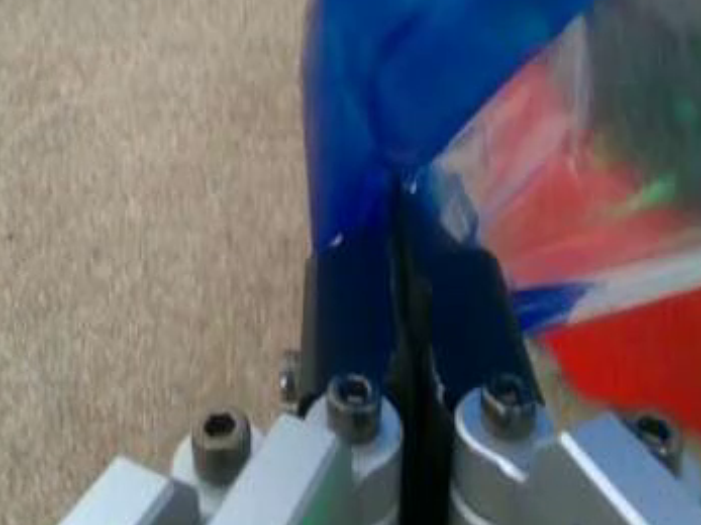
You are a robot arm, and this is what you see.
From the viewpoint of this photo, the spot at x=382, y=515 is 0.092 metres away.
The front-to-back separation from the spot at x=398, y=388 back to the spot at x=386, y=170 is 0.027 metres.
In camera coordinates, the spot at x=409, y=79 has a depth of 0.116 metres.
